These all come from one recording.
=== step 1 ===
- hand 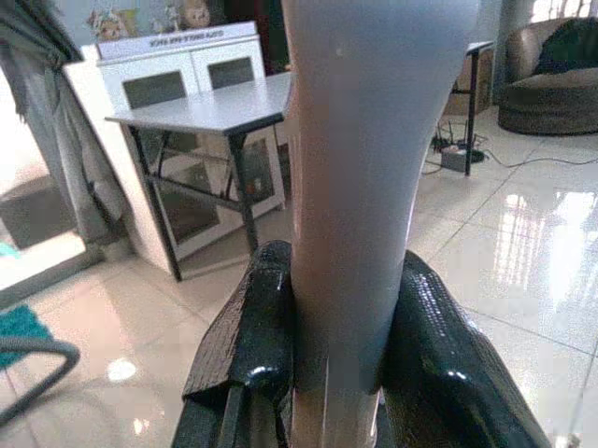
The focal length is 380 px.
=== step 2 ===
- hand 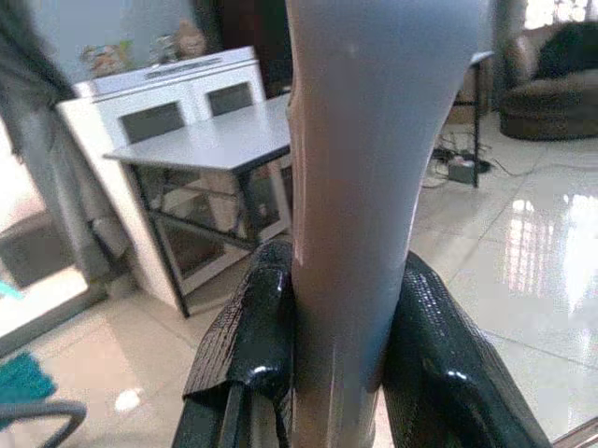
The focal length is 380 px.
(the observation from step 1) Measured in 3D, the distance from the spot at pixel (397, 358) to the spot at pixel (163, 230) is 136.4cm.
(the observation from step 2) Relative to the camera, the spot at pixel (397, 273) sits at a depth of 6.3cm.
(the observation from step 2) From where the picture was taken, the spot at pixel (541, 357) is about 96.0cm away.
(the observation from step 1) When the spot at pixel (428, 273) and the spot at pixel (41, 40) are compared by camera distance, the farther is the spot at pixel (41, 40).
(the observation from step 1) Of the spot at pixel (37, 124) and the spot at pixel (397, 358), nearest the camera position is the spot at pixel (397, 358).
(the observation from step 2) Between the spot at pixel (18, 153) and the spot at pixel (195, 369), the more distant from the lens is the spot at pixel (18, 153).
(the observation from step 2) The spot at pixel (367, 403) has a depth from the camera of 7.9cm.
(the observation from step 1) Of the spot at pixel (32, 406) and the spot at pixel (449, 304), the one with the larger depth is the spot at pixel (32, 406).
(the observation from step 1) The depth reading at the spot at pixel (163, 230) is 133.5cm.
